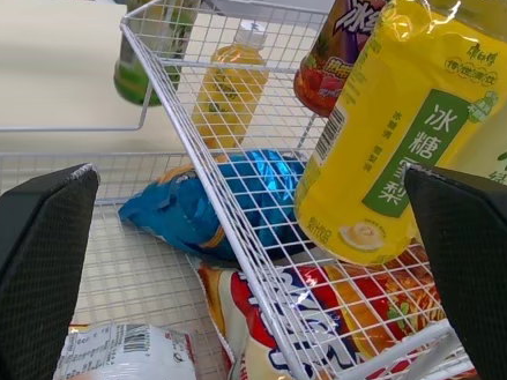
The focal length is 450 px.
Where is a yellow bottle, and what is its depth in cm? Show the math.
Location: (444, 59)
Endpoints: (366, 44), (480, 123)
Span in the image = sqrt((480 - 366)^2 + (123 - 44)^2) = 139 px
Physical span: about 5.7 cm
Depth = focal length * physical span / span in the image = 450 * 5.7 / 139 = 18.5 cm
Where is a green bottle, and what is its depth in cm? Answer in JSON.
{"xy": [166, 38], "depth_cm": 36.2}
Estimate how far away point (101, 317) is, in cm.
34.9
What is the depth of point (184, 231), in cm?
35.5
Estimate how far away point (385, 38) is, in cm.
18.4
